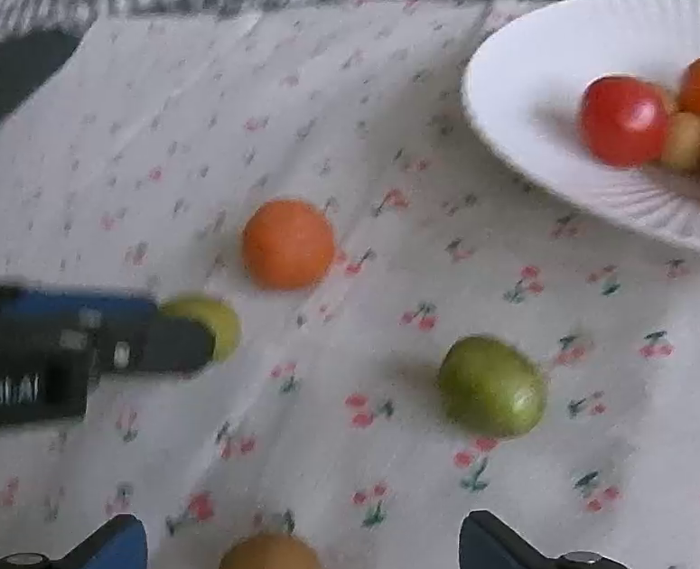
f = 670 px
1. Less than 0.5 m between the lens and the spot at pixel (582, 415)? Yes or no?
yes
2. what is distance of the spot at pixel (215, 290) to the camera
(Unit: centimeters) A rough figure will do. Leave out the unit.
28
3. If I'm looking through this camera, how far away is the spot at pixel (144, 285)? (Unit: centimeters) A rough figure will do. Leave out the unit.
30
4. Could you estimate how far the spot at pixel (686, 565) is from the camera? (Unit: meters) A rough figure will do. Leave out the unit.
0.16
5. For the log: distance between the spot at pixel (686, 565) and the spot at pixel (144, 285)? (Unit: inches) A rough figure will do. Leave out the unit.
10
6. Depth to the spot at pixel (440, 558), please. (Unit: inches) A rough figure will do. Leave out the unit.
7
